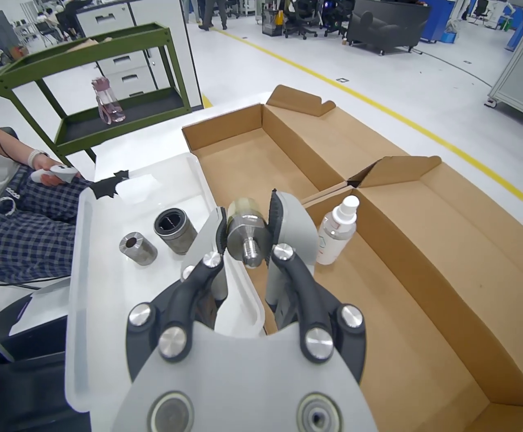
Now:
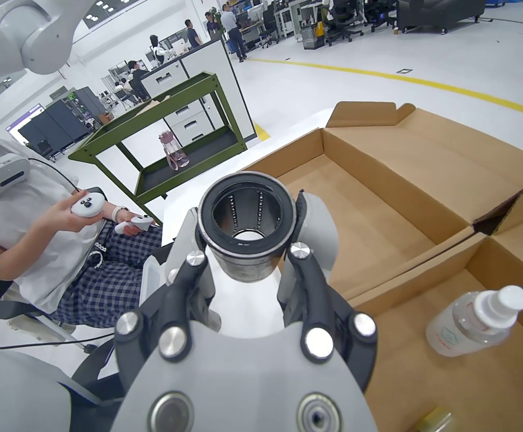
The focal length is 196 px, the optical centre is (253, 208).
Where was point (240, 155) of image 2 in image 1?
[183, 117]
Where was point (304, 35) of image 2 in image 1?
[264, 19]
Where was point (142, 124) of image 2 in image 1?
[71, 63]
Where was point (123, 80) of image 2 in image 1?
[49, 10]
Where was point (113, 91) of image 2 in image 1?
[33, 21]
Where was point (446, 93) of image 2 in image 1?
[370, 107]
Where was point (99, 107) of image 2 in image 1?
[11, 38]
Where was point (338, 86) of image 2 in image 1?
[288, 79]
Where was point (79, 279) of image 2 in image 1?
out of view
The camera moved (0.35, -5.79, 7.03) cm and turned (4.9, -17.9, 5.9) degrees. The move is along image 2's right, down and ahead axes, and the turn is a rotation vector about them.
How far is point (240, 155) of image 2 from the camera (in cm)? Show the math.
In image 1: (183, 117)
Lens distortion: small
Corrected for the turn = (183, 117) rotated by (-4.9, 17.9, -5.9) degrees = (241, 146)
Parallax in y = 146 − 155 = -9 px, too small to triangulate
Depth ≈ 61.2 cm
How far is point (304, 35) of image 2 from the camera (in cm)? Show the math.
In image 1: (264, 19)
Lens distortion: too large to triangulate
Depth ≈ 372.0 cm
